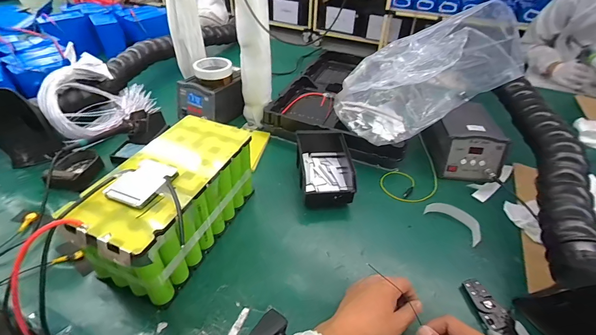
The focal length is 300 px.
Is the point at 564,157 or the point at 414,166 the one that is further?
the point at 414,166

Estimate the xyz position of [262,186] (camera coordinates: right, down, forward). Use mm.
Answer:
(-76, 41, 643)

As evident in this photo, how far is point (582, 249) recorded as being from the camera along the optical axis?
42.8 centimetres

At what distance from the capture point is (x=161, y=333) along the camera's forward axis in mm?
415

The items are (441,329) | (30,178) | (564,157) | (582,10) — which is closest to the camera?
(441,329)

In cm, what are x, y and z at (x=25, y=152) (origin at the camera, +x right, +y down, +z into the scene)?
(-60.6, -3.3, 67.7)

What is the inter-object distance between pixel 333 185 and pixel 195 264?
298 mm

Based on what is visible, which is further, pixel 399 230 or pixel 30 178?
pixel 30 178

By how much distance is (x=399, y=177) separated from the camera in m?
0.682

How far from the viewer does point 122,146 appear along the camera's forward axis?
69.6 cm

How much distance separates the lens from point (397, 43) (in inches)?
23.91

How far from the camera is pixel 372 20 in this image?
2500mm

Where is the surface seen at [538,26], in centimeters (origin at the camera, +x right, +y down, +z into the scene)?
(101.6, -59.4, 128.2)

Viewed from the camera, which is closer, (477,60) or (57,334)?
(57,334)

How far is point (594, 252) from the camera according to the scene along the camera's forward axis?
41.8 cm

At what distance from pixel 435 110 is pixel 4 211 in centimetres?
89.6

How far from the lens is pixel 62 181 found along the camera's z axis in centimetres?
58.9

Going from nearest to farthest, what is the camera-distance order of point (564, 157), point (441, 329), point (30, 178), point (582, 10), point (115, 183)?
point (441, 329), point (115, 183), point (564, 157), point (30, 178), point (582, 10)

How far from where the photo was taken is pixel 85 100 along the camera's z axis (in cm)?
74.7

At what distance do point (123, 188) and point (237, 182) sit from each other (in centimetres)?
18.4

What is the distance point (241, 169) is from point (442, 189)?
415 mm

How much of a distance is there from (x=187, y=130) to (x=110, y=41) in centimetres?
78.3

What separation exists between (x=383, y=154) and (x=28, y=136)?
79.7 centimetres
